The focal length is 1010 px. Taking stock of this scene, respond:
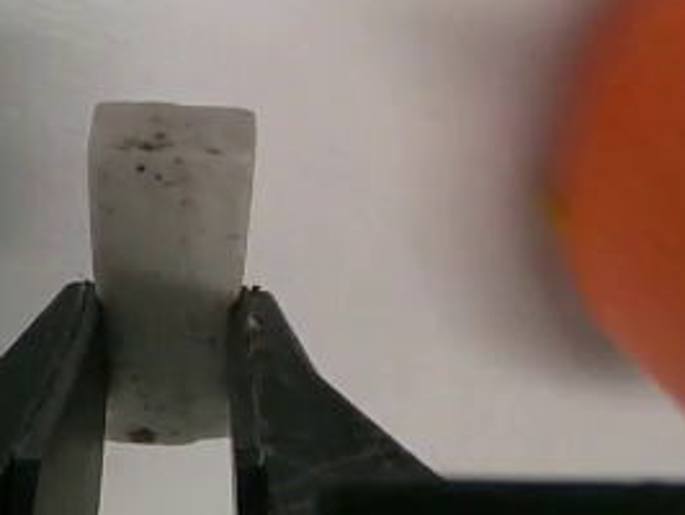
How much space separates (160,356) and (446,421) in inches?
7.19

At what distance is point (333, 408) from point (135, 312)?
0.044 meters

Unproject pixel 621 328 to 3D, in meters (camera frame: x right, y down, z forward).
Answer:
(0.066, 0.017, 0.255)

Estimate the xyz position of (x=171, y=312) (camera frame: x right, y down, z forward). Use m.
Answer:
(-0.023, 0.007, 0.134)

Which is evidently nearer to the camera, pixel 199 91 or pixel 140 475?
pixel 199 91

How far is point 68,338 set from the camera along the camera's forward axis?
0.379ft

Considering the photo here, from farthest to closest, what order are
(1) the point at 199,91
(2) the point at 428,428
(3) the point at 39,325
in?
(2) the point at 428,428 → (1) the point at 199,91 → (3) the point at 39,325

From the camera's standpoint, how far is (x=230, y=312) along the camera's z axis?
0.136 m

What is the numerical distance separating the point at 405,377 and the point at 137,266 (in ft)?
0.572

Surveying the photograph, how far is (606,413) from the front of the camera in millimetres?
336

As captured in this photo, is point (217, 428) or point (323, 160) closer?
point (217, 428)

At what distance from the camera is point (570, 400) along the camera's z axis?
1.069 ft

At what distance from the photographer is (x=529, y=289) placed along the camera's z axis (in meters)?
0.298

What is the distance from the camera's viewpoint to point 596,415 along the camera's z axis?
334 mm

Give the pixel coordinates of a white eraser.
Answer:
(171, 227)

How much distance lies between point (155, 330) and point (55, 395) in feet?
0.123

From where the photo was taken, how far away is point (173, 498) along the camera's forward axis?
0.281 meters

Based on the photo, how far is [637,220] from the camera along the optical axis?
0.233m
